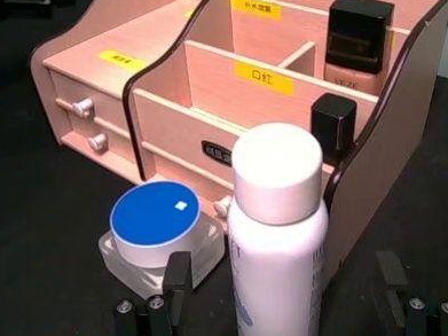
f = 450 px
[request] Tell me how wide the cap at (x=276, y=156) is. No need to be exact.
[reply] 3 cm.
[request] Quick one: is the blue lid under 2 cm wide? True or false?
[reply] False.
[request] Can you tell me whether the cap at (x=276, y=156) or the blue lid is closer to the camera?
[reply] The cap.
